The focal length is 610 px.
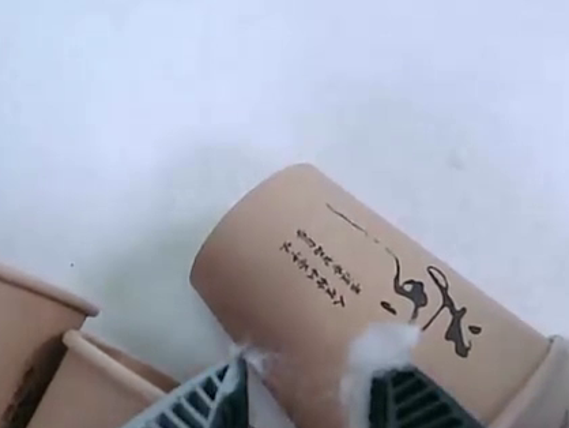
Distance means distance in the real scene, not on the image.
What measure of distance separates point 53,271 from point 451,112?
0.162m

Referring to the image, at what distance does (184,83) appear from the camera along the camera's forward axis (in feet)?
0.775

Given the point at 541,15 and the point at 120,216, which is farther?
the point at 541,15

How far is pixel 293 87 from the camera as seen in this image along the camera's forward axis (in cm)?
24.3

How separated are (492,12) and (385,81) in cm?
6.3

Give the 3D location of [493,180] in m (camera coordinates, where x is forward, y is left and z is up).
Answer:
(0.241, -0.081, 0.013)

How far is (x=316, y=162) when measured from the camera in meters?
0.232

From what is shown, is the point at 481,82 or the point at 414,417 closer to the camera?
the point at 414,417

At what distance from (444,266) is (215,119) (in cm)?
11.0

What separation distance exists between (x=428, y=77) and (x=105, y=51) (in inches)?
5.01

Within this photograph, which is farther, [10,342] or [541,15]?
[541,15]

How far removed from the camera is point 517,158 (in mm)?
246

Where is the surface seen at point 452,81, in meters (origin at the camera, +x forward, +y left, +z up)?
(0.256, -0.069, 0.054)

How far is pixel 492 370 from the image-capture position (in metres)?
0.138

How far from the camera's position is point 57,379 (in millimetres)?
138

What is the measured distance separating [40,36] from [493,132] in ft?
0.585

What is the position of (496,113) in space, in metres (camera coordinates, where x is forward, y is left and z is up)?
(0.253, -0.086, 0.040)

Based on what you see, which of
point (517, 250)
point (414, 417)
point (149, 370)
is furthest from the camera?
point (517, 250)

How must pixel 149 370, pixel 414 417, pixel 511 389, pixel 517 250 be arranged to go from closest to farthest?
1. pixel 414 417
2. pixel 511 389
3. pixel 149 370
4. pixel 517 250

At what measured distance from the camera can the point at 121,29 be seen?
0.241 meters

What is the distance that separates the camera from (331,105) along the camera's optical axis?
243 mm

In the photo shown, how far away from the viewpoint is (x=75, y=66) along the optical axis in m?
0.232
